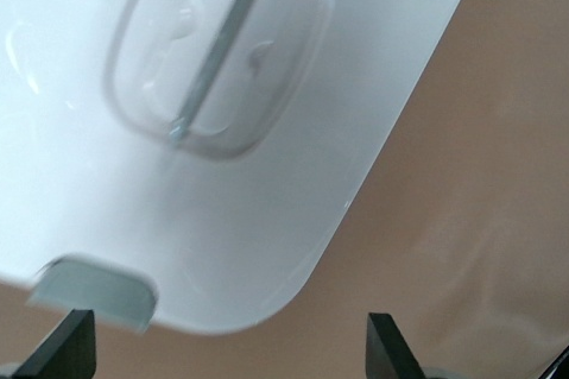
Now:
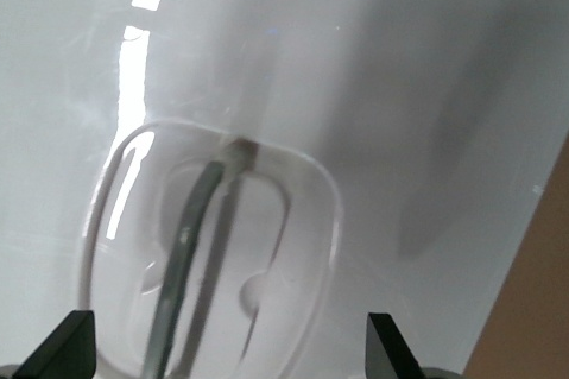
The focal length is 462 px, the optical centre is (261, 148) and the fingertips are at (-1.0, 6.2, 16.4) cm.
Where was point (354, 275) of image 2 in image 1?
[329, 57]
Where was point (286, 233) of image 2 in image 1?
[292, 14]
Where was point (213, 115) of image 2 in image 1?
out of view
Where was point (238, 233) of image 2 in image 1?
[259, 6]
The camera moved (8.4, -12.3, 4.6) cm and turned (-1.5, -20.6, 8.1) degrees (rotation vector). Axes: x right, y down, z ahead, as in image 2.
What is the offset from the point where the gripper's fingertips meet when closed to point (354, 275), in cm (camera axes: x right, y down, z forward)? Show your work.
Match in image 1: (329, 57)
Lens distortion: small
With the camera's turn undone = (329, 57) rotated by (1.5, 20.6, -8.1) degrees = (500, 9)
Parallax in y = 9 - 275 = -266 px
Pixels from centre = 9 - 148 = -139 px
Depth = (focal length × move down - pixels from centre × move ahead) / parallax = (462 × (-12.3) - (-139) × 4.6) / (-266) = (-5682.6 - (-639.4)) / (-266) = -5043.2 / (-266) = 19.0 cm
Right of the camera = (x - centre x) × depth / focal length = (354 - 261) × 19.0 / 462 = 3.8 cm
Down from the camera = (y - centre y) × depth / focal length = (275 - 148) × 19.0 / 462 = 5.2 cm
Offset = (right, down, depth) - fingertips = (3.8, 5.2, 19.0) - (-1.0, 6.2, 16.4) = (4.8, -1.0, 2.6) cm
Would closing now pinch that exact spot? no
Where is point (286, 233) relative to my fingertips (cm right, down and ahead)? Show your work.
Match in image 1: (292, 14)
Lens distortion: small
With the camera's turn undone = (292, 14) rotated by (1.5, 20.6, -8.1) degrees = (448, -28)
Parallax in y = -28 - 233 = -261 px
Pixels from centre = -28 - 148 = -176 px
Depth = (focal length × move down - pixels from centre × move ahead) / parallax = (462 × (-12.3) - (-176) × 4.6) / (-261) = (-5682.6 - (-809.6)) / (-261) = -4873 / (-261) = 18.7 cm
Right of the camera = (x - centre x) × depth / focal length = (286 - 261) × 18.7 / 462 = 1.0 cm
Down from the camera = (y - centre y) × depth / focal length = (233 - 148) × 18.7 / 462 = 3.4 cm
Offset = (right, down, depth) - fingertips = (1.0, 3.4, 18.7) - (-1.0, 6.2, 16.4) = (2.0, -2.8, 2.3) cm
Would closing now pinch that exact spot? no
